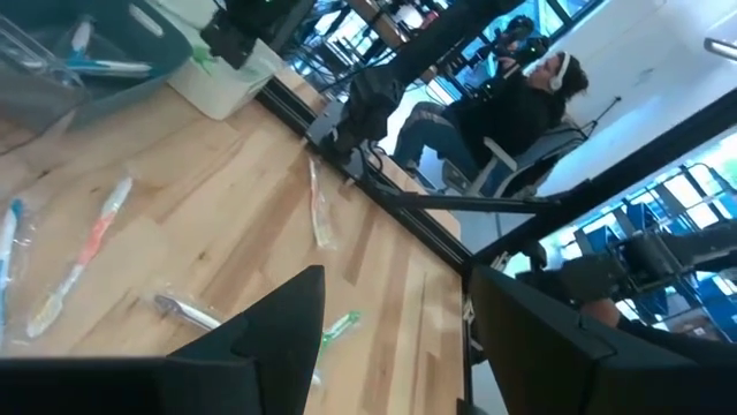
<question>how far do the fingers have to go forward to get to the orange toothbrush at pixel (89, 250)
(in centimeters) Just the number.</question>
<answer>19.7</answer>
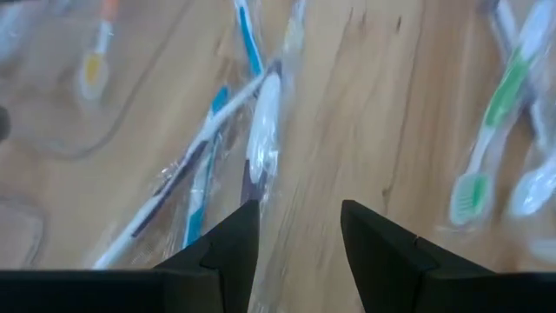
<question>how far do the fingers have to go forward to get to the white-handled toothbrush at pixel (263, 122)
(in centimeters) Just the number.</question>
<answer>7.9</answer>
